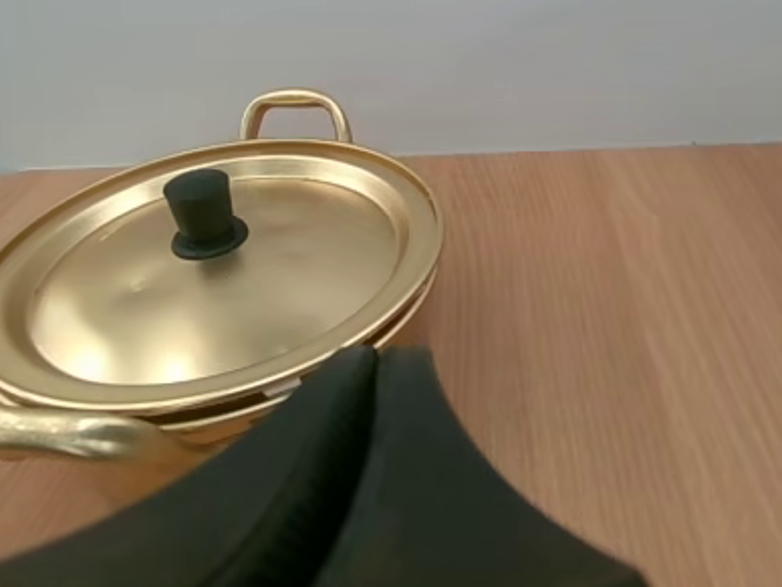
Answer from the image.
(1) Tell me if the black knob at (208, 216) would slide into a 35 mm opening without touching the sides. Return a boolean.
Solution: true
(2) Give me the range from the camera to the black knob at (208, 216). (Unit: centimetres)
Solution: 27.2
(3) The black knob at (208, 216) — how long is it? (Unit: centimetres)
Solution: 3.0
